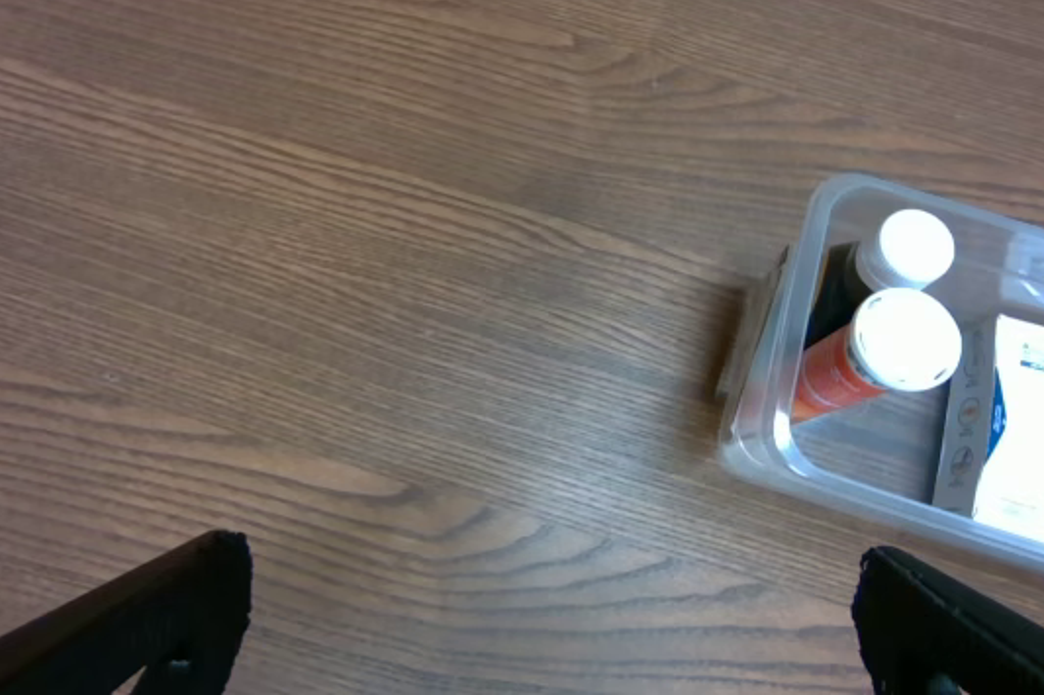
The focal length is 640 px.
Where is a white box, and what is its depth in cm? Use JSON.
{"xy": [1043, 472], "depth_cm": 29.6}
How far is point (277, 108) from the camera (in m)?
0.361
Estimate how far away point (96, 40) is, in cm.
36.3
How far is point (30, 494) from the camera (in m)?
0.300
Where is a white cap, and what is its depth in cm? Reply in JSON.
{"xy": [907, 253], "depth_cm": 23.9}
